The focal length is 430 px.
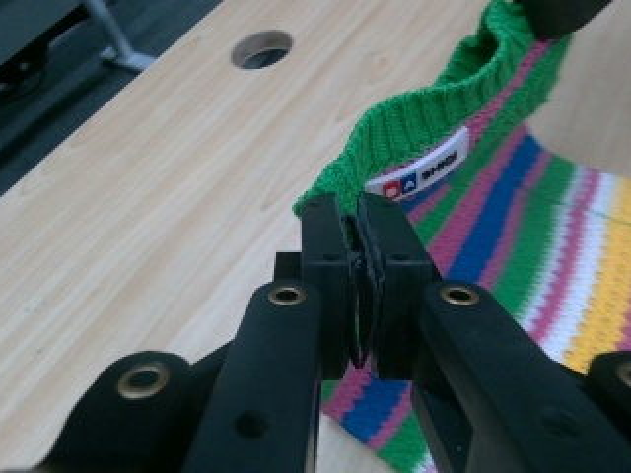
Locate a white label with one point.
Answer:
[417,176]

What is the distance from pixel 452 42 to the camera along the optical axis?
11.39 inches

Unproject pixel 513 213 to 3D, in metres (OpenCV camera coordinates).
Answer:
(0.094, -0.011, 0.202)

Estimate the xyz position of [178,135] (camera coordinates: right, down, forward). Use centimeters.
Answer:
(-9.4, -7.0, 29.4)

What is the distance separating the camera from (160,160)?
0.283 m

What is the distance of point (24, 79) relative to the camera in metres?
1.688

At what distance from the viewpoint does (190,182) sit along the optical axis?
26.6 centimetres

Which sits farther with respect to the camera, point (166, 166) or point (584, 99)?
point (166, 166)

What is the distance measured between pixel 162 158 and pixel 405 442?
22.4 cm

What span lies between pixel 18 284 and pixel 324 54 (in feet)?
0.817

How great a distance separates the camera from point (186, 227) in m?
0.246

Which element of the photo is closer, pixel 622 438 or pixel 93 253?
pixel 622 438

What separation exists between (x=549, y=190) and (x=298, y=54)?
0.663ft

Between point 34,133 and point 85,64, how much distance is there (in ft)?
1.251

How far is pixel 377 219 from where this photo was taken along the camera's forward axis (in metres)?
0.089

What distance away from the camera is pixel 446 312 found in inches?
2.64

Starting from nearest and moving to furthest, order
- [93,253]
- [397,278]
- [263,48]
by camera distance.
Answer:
[397,278]
[93,253]
[263,48]

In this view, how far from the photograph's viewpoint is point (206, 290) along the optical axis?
220mm
